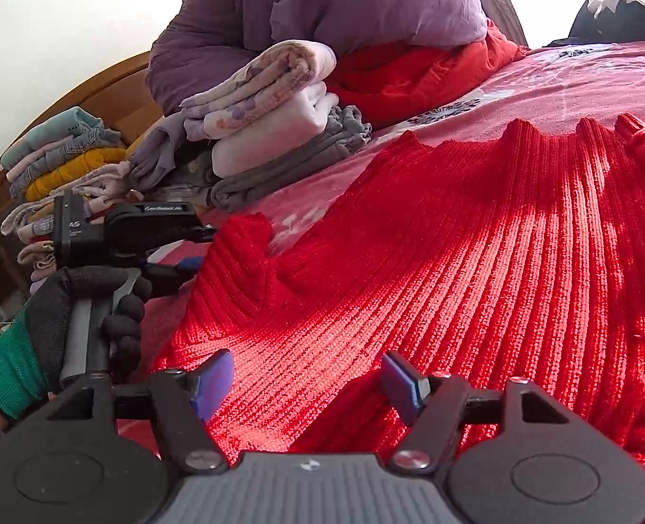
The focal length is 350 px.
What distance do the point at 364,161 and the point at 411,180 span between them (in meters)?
0.15

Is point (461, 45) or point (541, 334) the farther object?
point (461, 45)

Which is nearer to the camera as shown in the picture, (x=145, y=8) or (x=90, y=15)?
(x=90, y=15)

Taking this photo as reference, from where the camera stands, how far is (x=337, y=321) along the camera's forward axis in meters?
0.20

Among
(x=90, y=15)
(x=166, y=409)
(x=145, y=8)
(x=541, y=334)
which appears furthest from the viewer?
(x=145, y=8)

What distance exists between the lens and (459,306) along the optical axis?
0.536ft

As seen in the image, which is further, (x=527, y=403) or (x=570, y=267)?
(x=570, y=267)

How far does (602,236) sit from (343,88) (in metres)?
0.52

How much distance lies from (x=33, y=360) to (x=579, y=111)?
55.8 centimetres

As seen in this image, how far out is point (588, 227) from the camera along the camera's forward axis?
152mm

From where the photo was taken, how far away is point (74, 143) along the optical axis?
50.6 cm

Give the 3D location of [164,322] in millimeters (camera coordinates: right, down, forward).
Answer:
(-153, 58, 316)

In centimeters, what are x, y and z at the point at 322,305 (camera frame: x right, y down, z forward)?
(0.0, 2.6, 21.5)

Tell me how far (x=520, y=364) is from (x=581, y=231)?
0.294 ft

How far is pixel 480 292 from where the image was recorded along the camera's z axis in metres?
0.16

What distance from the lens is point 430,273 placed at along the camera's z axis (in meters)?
0.19

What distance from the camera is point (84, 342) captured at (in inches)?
8.40

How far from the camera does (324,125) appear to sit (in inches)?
18.27

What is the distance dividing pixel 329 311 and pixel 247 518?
0.550 feet

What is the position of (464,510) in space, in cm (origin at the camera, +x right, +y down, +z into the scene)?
(2.2, 3.8, 4.1)

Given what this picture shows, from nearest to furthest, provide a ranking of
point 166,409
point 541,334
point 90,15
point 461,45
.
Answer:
point 166,409, point 541,334, point 461,45, point 90,15

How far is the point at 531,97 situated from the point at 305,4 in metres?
0.41

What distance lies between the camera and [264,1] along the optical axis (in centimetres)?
62.4
